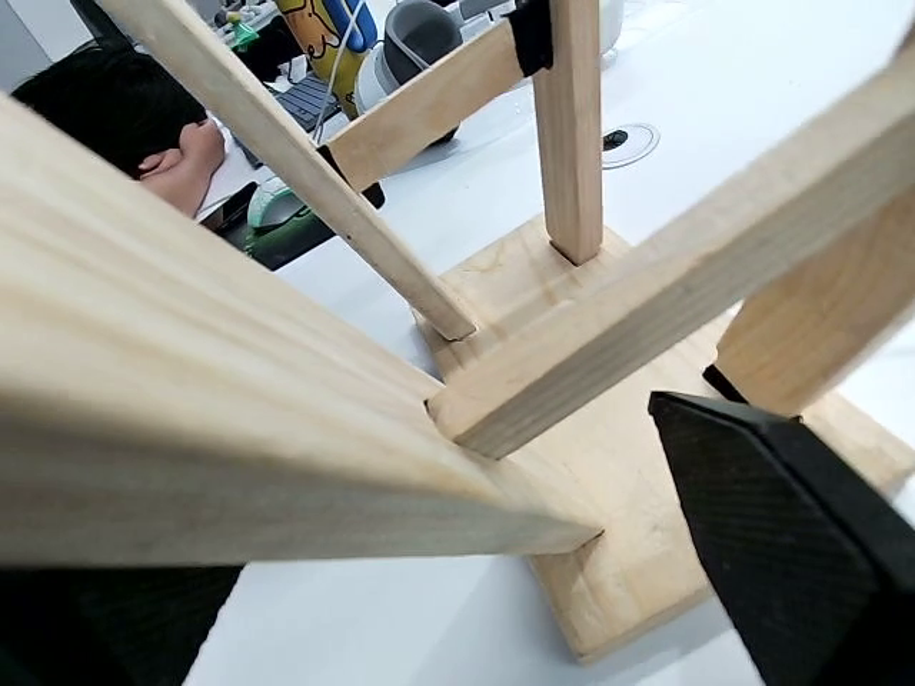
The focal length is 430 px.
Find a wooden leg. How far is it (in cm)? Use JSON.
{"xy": [566, 89], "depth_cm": 19.3}
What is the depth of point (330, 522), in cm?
6.2
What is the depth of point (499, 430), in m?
0.08
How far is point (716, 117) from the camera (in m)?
0.30
